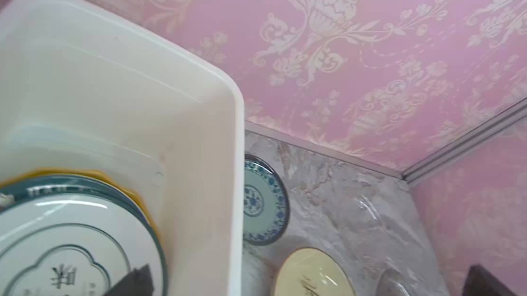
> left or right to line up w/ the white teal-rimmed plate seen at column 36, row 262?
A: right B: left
B: left
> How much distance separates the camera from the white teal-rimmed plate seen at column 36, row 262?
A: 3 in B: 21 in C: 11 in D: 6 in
C: 11 in
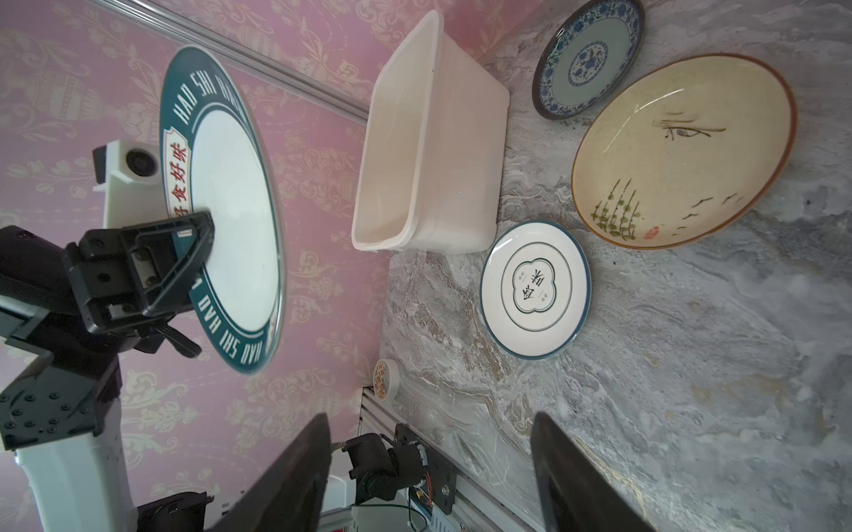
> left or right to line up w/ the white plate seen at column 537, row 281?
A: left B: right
B: right
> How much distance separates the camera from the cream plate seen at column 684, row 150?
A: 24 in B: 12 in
B: 12 in
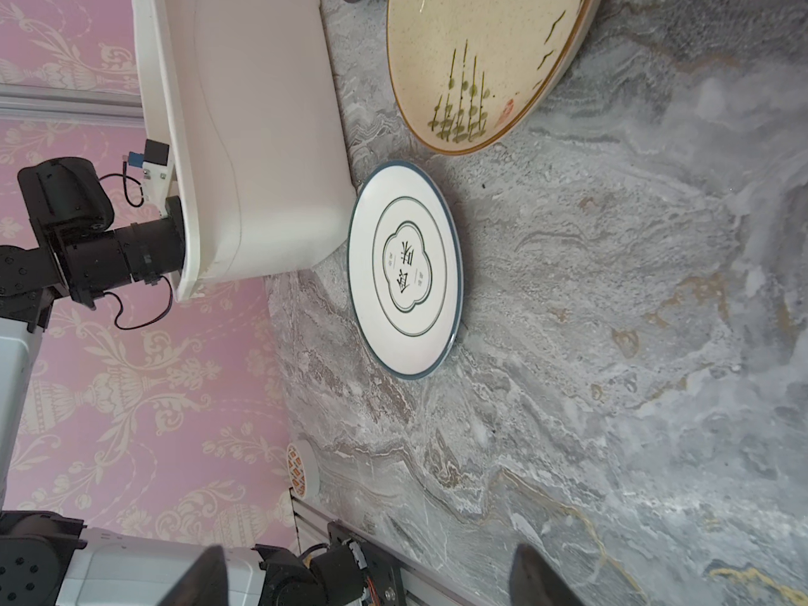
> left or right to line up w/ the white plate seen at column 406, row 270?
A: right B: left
A: right
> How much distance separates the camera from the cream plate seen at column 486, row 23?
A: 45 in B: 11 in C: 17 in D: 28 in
B: 11 in
